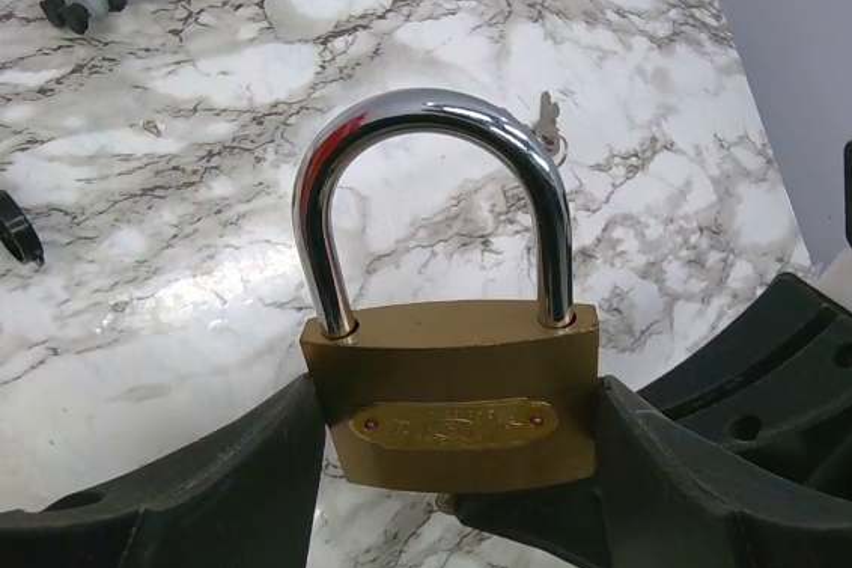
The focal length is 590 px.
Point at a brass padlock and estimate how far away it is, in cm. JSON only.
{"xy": [453, 396], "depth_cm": 13.4}
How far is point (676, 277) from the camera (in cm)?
41.0
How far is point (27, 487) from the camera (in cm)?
18.4
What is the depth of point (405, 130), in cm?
11.2
